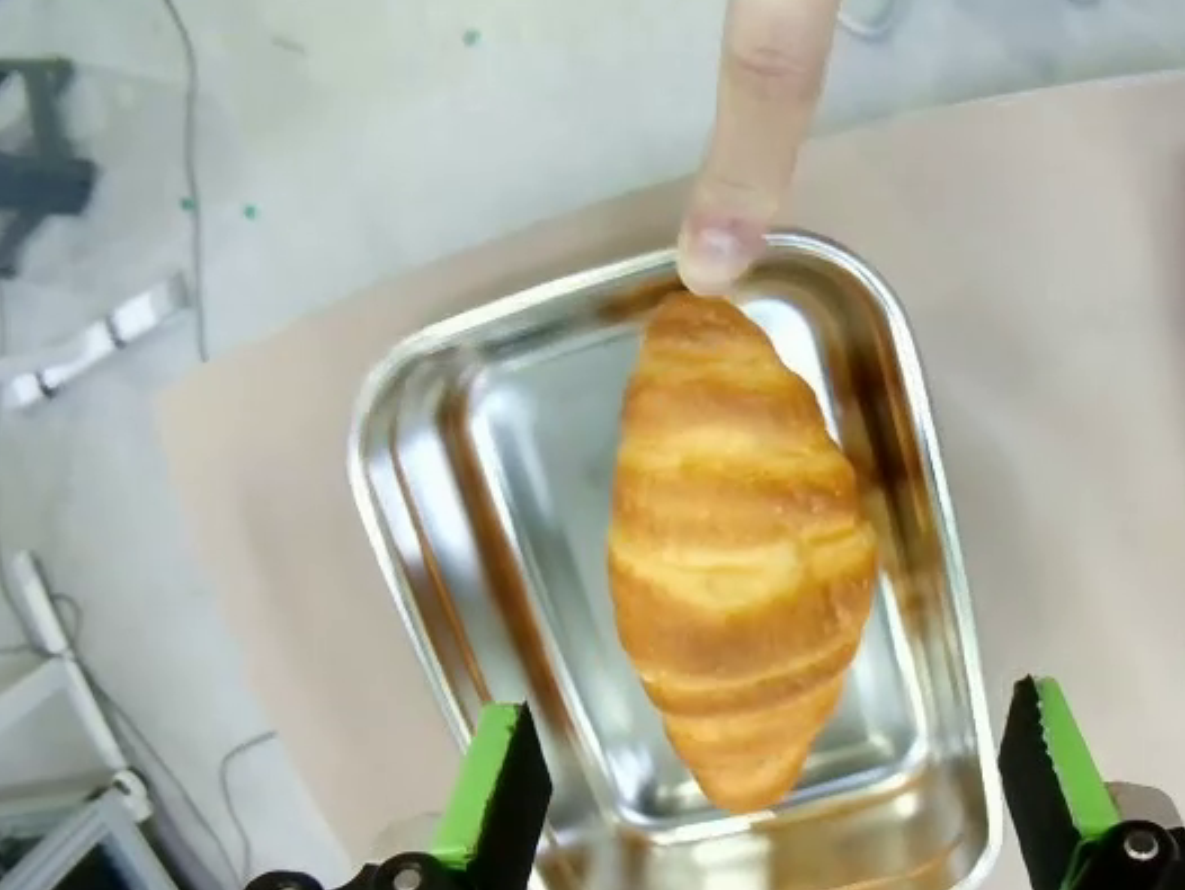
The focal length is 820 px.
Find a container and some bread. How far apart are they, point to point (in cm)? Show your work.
Container: pixel (444, 510), depth ~ 20.2 cm
Bread: pixel (740, 548), depth ~ 18.5 cm
Difference across the image ~ 7.5 cm
Depth difference = 20.2 - 18.5 = 1.7 cm
Total distance = sqrt(difference across the image**2 + depth difference**2) = sqrt(7.5**2 + 1.7**2) = 7.7 cm
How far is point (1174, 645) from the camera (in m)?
0.24
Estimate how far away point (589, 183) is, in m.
1.05
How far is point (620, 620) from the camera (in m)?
0.20
